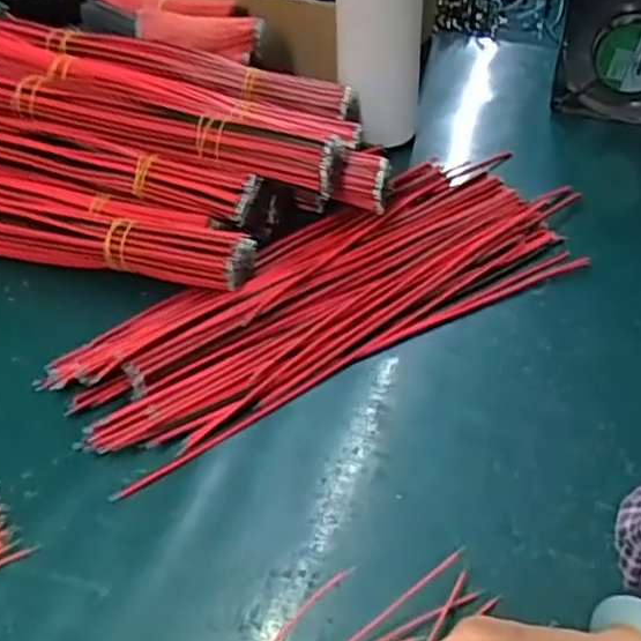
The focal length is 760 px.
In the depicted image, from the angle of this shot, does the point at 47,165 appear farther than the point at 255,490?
Yes

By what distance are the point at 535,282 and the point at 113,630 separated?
0.993ft

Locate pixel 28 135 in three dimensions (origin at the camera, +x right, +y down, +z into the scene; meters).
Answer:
(-0.197, -0.126, 0.531)

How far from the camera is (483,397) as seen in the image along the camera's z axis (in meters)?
0.414

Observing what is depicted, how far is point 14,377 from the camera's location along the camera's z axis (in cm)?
44.1

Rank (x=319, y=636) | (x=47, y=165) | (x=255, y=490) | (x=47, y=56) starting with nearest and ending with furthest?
1. (x=319, y=636)
2. (x=255, y=490)
3. (x=47, y=165)
4. (x=47, y=56)

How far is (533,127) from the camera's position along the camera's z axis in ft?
2.117

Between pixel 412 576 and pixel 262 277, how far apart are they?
0.199 meters

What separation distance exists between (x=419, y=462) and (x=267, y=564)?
87mm

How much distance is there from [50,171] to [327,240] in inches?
7.60

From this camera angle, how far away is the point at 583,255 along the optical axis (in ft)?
1.613

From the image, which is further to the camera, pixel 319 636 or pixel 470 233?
pixel 470 233

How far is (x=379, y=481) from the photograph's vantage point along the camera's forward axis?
0.379 metres

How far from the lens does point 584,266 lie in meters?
0.487

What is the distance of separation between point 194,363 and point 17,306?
13.3cm

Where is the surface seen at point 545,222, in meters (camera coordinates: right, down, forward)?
(0.158, -0.069, 0.520)

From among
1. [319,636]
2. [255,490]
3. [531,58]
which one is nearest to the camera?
[319,636]

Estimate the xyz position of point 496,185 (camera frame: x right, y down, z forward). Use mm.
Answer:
(126, -97, 535)

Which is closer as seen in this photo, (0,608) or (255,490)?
(0,608)

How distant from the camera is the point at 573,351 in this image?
438 millimetres

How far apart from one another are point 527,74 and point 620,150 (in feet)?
0.442

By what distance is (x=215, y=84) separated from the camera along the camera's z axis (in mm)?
574

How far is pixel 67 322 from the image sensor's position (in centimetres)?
47.1
